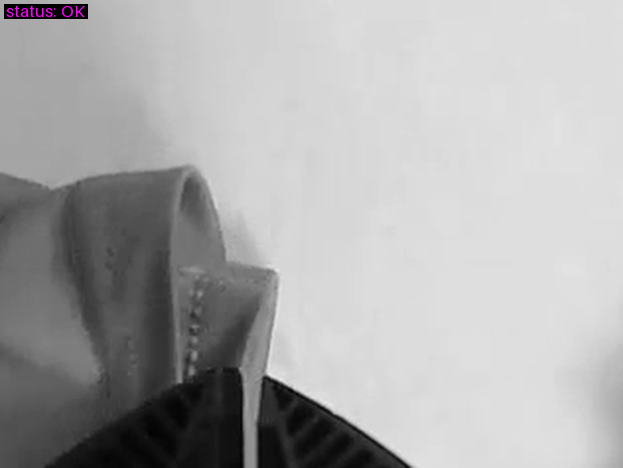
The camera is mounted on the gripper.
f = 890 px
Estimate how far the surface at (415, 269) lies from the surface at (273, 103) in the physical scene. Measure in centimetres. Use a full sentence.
Measured point to point, the surface at (273, 103) and the surface at (415, 269) are 4.3 centimeters apart.
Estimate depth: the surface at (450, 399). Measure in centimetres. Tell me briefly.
The surface at (450, 399) is at a depth of 17.9 centimeters.
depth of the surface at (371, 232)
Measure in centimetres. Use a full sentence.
The photo places the surface at (371, 232) at a depth of 17.6 centimeters.
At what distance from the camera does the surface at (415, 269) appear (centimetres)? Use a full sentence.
As far as I can tell, the surface at (415, 269) is 17.7 centimeters from the camera.
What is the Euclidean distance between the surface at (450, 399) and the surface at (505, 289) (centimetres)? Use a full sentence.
The direct distance between the surface at (450, 399) and the surface at (505, 289) works out to 2.5 centimeters.
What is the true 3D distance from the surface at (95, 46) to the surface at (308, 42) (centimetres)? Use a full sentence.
As the crow flies, the surface at (95, 46) to the surface at (308, 42) is 4.1 centimeters.
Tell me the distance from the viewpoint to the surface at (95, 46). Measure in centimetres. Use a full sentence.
The distance between the lens and the surface at (95, 46) is 17.1 centimeters.
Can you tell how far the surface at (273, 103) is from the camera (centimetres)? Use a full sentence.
Looking through the camera, the surface at (273, 103) is about 17.3 centimeters away.
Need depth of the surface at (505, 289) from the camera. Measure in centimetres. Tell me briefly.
The depth of the surface at (505, 289) is 17.7 centimeters.
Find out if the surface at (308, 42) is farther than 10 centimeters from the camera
Yes.
